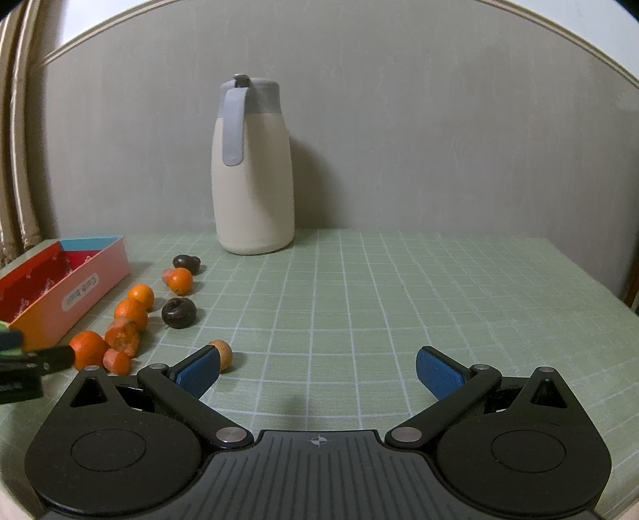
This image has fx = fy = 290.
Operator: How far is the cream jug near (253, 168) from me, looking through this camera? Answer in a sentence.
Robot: The distance from the camera to the cream jug near (253, 168) is 15.3 inches.
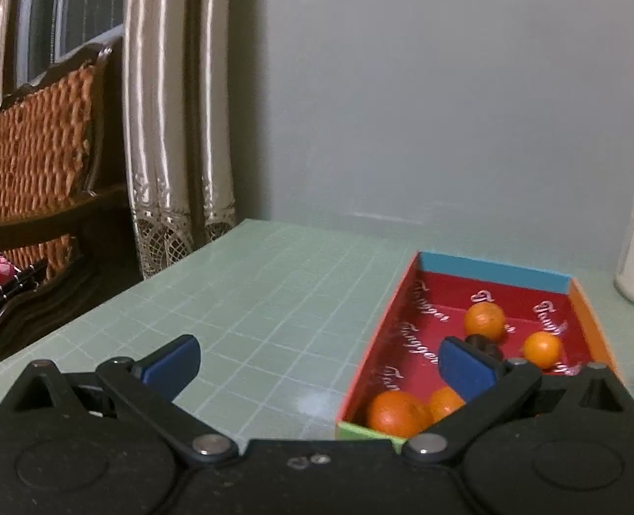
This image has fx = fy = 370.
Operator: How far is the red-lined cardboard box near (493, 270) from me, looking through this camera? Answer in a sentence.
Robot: The distance from the camera to the red-lined cardboard box near (493, 270) is 13.0 inches.
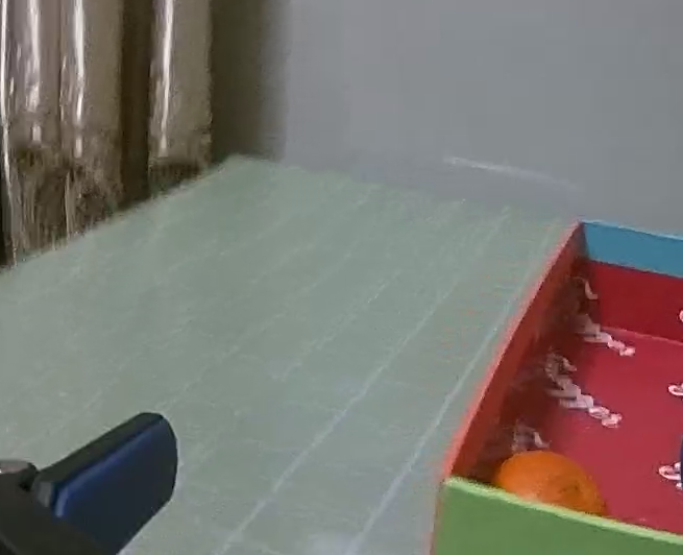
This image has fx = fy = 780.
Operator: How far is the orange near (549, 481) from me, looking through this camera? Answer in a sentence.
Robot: The distance from the camera to the orange near (549, 481) is 8.7 inches.
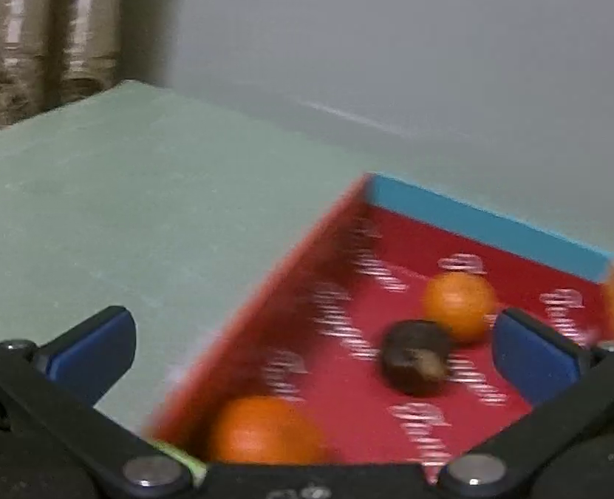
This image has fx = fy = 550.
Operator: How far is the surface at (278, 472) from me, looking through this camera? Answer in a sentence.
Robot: The distance from the camera to the surface at (278, 472) is 2.5 inches.
